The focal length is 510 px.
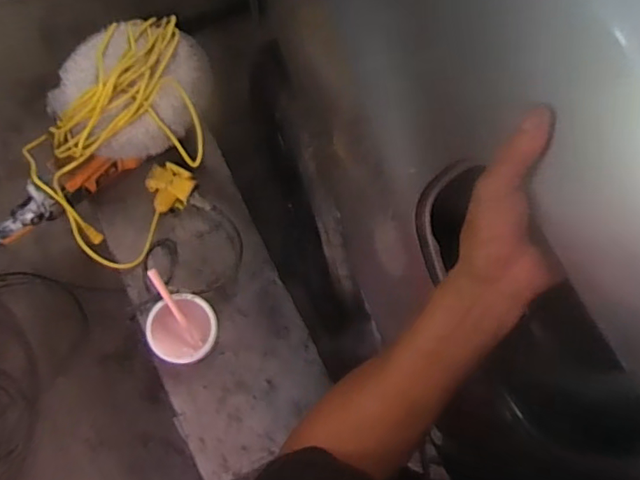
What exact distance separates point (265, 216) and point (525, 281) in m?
1.017

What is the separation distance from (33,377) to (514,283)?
54.49 inches

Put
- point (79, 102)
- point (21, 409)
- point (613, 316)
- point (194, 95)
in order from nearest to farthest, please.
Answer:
point (613, 316) → point (79, 102) → point (194, 95) → point (21, 409)

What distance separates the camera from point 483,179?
0.372 m

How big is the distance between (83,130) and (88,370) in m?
0.849

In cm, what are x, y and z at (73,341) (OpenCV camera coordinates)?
(-65.9, 27.1, 132.0)

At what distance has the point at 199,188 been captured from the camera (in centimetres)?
85.9

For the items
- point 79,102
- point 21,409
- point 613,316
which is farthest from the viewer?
point 21,409

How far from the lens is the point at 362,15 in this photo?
47.5 cm

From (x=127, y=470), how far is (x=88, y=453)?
11.6cm

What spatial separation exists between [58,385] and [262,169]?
0.791 m

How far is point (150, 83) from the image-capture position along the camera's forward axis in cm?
74.3

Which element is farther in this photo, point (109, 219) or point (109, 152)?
point (109, 219)

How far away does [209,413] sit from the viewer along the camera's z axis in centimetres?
80.2

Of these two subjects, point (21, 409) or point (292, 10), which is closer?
point (292, 10)

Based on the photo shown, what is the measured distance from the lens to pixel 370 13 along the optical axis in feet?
1.530

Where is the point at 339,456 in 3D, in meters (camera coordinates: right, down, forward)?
(0.015, 0.174, 0.412)

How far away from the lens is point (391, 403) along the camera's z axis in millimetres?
405

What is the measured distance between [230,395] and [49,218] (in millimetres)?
414

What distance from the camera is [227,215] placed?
873mm

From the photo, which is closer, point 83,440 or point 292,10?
point 292,10

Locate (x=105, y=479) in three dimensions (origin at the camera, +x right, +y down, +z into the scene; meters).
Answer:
(-0.591, 0.659, 1.367)

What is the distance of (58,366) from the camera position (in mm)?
1311
